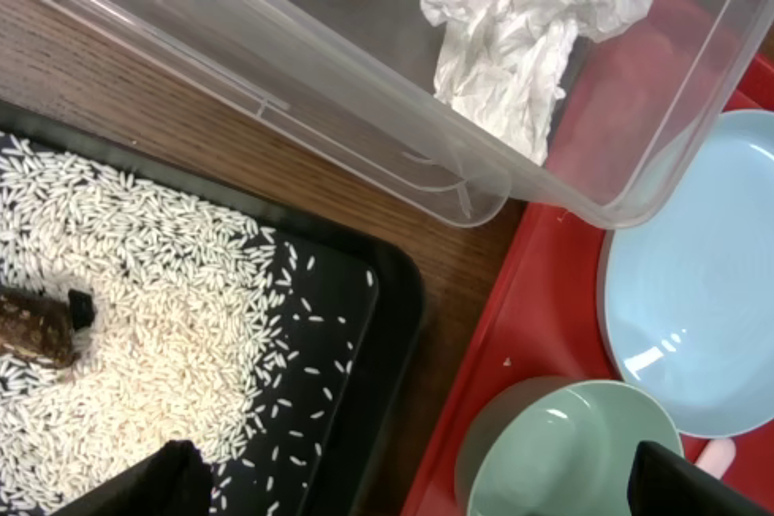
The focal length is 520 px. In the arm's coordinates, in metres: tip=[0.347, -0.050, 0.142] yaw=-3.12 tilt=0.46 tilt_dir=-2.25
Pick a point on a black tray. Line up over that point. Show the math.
Black tray: pixel (382, 307)
Spot straight below the gripper: (320, 324)
Offset right in the picture ~ 0.029 m
Offset up in the picture ~ 0.007 m
Picture right, in the arm's axes = (cos(yaw), sin(yaw)) = (cos(-3.12), sin(-3.12)) = (-1.000, -0.022)
Picture up, in the arm's axes = (-sin(yaw), cos(yaw)) = (0.022, -1.000)
Move = offset right * picture right + offset up * picture up = 0.029 * (-1.000, -0.022) + 0.007 * (0.022, -1.000) = (-0.029, -0.008) m
Goal = tip + move = (0.347, -0.050) + (-0.029, -0.008) = (0.318, -0.058) m
Distance to move = sqrt((-0.029)**2 + (-0.008)**2) = 0.030 m
Already lined up (within 0.02 m)? 0.030 >= 0.02, so no
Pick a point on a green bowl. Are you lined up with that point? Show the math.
Green bowl: pixel (554, 436)
Spot straight below the gripper: (320, 324)
Offset right in the picture ~ 0.128 m
Offset up in the picture ~ -0.069 m
Picture right, in the arm's axes = (cos(yaw), sin(yaw)) = (cos(-3.12), sin(-3.12)) = (-1.000, -0.022)
Picture up, in the arm's axes = (-sin(yaw), cos(yaw)) = (0.022, -1.000)
Move = offset right * picture right + offset up * picture up = 0.128 * (-1.000, -0.022) + (-0.069) * (0.022, -1.000) = (-0.130, 0.066) m
Goal = tip + move = (0.347, -0.050) + (-0.130, 0.066) = (0.217, 0.016) m
Distance to move = sqrt((-0.130)**2 + 0.066**2) = 0.146 m
Lined up (within 0.02 m)? 0.146 >= 0.02, so no
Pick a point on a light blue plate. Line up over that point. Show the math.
Light blue plate: pixel (727, 277)
Spot straight below the gripper: (320, 324)
Offset right in the picture ~ 0.239 m
Offset up in the picture ~ 0.017 m
Picture right, in the arm's axes = (cos(yaw), sin(yaw)) = (cos(-3.12), sin(-3.12)) = (-1.000, -0.022)
Picture up, in the arm's axes = (-sin(yaw), cos(yaw)) = (0.022, -1.000)
Move = offset right * picture right + offset up * picture up = 0.239 * (-1.000, -0.022) + 0.017 * (0.022, -1.000) = (-0.239, -0.022) m
Goal = tip + move = (0.347, -0.050) + (-0.239, -0.022) = (0.108, -0.072) m
Distance to move = sqrt((-0.239)**2 + (-0.022)**2) = 0.240 m
Already lined up (within 0.02 m)? 0.240 >= 0.02, so no
